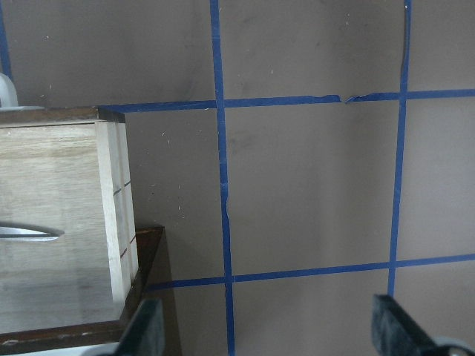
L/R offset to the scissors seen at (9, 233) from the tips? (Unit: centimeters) Left 22.3 centimeters.
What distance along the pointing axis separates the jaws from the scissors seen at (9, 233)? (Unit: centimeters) Approx. 15.1 centimeters.
